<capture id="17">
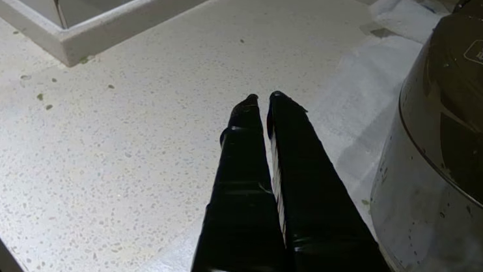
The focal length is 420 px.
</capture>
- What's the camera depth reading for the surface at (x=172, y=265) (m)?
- ~0.346 metres.
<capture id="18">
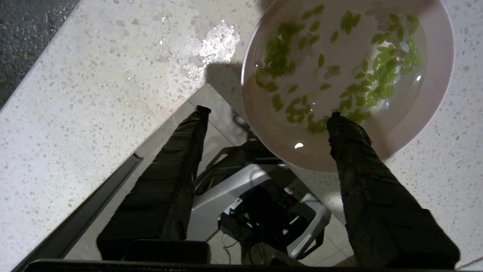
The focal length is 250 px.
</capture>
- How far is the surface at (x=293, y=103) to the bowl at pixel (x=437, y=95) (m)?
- ~0.087 metres.
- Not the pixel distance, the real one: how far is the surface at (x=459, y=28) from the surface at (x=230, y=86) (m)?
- ~0.167 metres.
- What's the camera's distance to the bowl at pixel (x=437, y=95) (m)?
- ~0.145 metres.
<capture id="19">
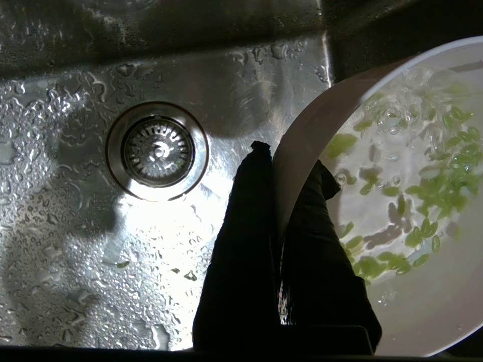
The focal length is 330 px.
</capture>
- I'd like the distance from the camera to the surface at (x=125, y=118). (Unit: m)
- ~0.361 metres.
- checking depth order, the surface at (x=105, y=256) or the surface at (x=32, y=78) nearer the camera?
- The surface at (x=32, y=78).
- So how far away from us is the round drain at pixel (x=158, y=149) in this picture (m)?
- ~0.381 metres.
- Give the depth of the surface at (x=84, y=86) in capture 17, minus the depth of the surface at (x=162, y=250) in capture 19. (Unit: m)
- 0.117 metres.
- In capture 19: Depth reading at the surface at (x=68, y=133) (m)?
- ~0.346 metres.
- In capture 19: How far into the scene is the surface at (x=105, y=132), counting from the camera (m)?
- ~0.357 metres.
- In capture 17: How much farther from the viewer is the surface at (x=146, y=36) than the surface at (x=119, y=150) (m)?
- ~0.158 metres.
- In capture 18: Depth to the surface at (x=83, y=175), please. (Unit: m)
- ~0.222 metres.
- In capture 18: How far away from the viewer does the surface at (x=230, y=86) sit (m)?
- ~0.190 metres.
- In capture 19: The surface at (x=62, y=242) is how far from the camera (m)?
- ~0.368 metres.
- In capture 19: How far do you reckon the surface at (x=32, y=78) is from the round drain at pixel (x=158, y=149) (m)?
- ~0.141 metres.
